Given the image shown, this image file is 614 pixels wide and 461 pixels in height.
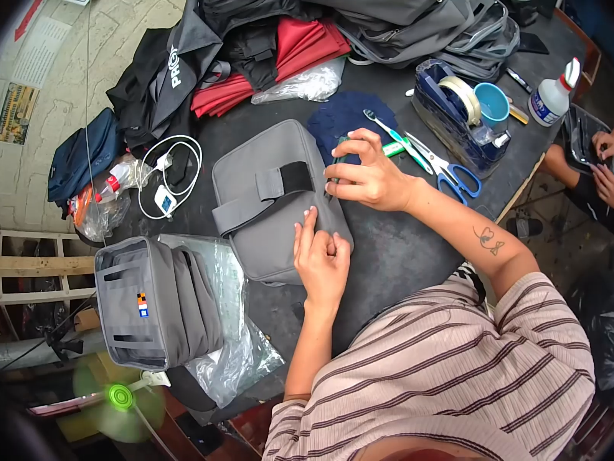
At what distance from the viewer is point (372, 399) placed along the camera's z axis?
187mm

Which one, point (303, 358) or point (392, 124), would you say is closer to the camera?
point (303, 358)

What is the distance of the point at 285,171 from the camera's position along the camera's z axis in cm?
34.6

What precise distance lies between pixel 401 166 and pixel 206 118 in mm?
546

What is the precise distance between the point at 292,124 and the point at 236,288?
0.367 metres

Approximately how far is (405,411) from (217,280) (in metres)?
0.489

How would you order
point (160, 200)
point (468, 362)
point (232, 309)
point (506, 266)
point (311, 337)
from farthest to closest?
point (160, 200), point (232, 309), point (311, 337), point (506, 266), point (468, 362)

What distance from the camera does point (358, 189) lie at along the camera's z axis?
0.275 meters

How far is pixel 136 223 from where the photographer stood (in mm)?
700

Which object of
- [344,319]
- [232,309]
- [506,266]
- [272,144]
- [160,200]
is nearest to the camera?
[506,266]

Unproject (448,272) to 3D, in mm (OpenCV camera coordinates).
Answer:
(254, 75, 366)

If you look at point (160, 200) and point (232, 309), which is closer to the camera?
point (232, 309)

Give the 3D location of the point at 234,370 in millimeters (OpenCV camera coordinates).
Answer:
(-179, 340, 484)

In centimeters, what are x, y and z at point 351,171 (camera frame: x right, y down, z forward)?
(5.2, -6.9, 27.1)

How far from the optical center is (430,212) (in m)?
0.289

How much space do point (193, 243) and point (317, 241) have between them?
0.395 meters

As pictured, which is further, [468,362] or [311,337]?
[311,337]

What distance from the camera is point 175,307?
0.406m

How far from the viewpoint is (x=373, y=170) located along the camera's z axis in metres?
0.266

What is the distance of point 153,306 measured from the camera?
1.174 feet

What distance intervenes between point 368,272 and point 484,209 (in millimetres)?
254

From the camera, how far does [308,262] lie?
30.6 centimetres

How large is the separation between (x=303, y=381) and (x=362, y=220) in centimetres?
30.3
